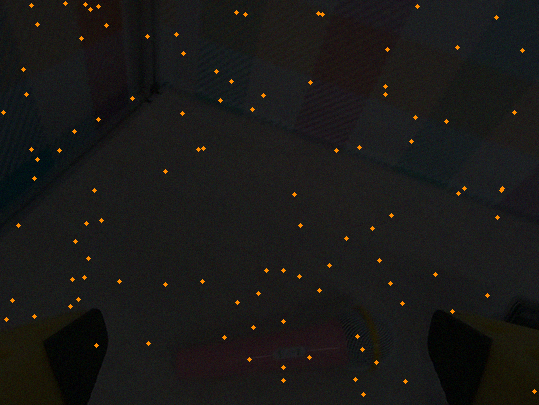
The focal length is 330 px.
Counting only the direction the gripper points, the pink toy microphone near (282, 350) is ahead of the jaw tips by 11.1 centimetres.
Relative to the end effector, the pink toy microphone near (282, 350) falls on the right.
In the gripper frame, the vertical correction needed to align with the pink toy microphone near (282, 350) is 14.2 centimetres down.
